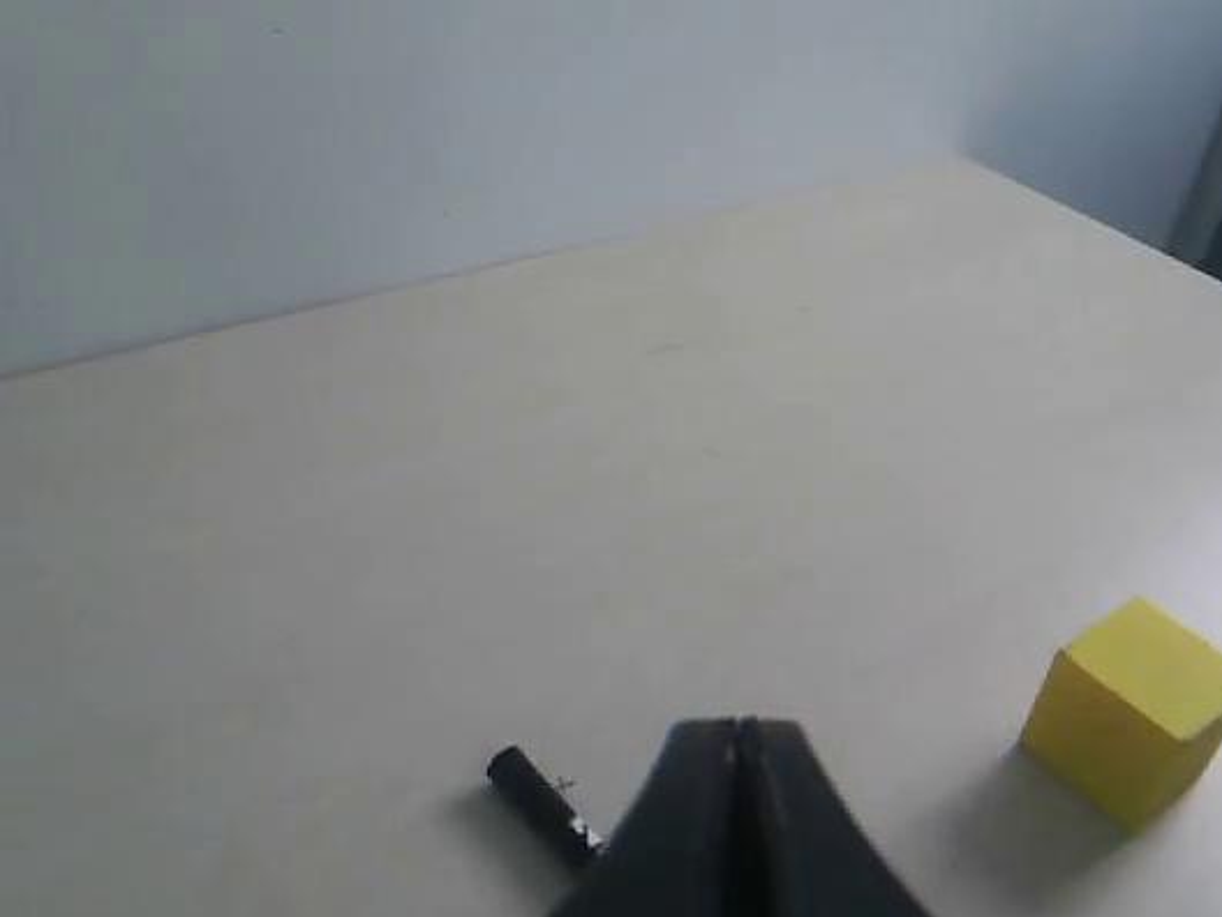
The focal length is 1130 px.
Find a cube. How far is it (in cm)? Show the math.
Pixel: (1137, 710)
Edges: (1075, 791), (1189, 628)
Size in the image = sqrt((1189 - 1075)^2 + (791 - 628)^2) = 199 px
Actual size ≈ 8.4 cm
Distance = focal length * actual size / size in the image = 1130 * 8.4 / 199 = 47.7 cm
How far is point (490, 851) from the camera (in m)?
0.43
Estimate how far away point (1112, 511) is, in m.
0.65
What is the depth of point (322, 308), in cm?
71.0
